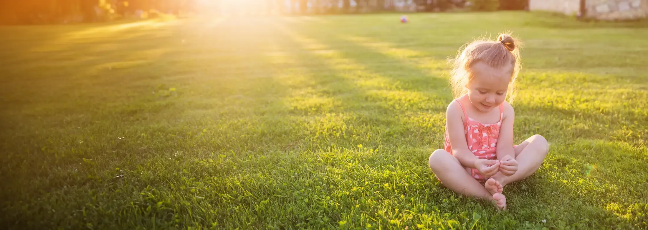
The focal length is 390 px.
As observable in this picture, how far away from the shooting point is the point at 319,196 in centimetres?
262

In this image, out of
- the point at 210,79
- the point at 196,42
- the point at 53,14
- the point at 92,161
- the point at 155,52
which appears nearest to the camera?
the point at 92,161

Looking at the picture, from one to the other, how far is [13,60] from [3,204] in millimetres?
9564

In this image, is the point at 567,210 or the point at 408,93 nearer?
the point at 567,210

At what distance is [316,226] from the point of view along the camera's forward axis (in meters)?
2.29

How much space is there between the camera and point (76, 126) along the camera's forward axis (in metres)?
4.30

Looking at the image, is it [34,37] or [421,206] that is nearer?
[421,206]

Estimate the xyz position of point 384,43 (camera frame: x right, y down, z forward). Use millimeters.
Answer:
(1903, -2257, 12383)

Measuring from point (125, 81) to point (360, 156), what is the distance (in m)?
5.29

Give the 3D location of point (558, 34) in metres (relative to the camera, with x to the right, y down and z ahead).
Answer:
(8.07, -2.79, 13.50)

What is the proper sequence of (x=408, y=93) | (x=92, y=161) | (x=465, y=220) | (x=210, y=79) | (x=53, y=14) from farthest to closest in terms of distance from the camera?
(x=53, y=14) → (x=210, y=79) → (x=408, y=93) → (x=92, y=161) → (x=465, y=220)

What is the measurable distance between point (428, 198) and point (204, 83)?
502 cm

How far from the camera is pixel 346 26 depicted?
19.2 meters

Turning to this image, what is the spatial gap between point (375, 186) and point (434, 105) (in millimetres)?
2483

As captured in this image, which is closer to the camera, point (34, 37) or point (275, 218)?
point (275, 218)

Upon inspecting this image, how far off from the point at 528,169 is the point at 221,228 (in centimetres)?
200

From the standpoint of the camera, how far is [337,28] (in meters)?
18.6

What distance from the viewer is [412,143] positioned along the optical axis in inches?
141

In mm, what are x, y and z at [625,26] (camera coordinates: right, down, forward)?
(11050, -3220, 14352)

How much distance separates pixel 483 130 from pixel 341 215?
1108mm

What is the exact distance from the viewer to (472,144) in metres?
2.64

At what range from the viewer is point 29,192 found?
106 inches

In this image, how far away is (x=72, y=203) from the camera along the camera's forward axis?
2.50 metres
